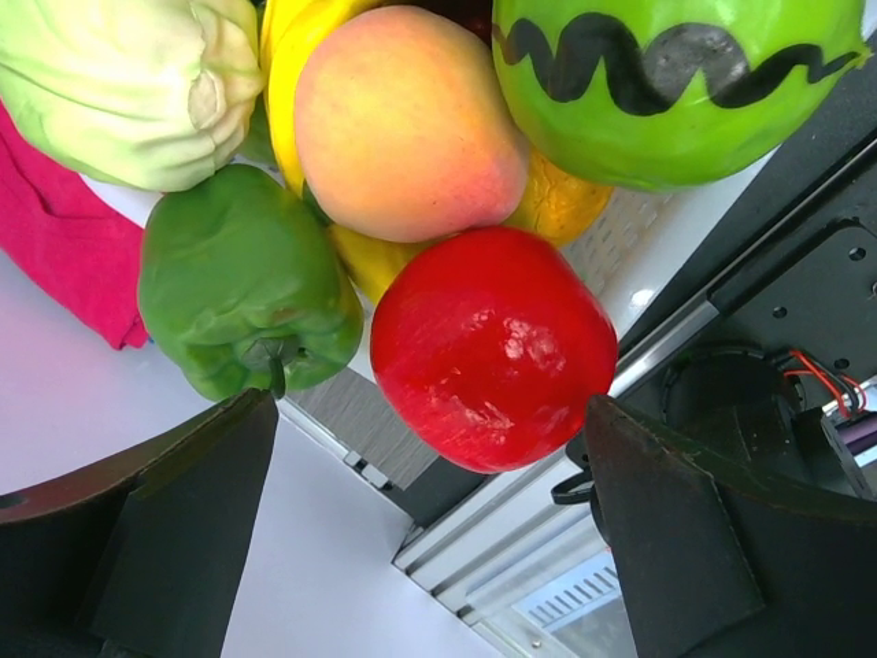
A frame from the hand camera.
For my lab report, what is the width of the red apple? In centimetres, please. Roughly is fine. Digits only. 7
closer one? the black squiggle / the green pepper black squiggle
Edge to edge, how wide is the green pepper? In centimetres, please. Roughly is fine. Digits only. 7
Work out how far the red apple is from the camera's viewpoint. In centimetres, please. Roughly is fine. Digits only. 15
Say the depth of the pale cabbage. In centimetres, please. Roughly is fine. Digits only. 16
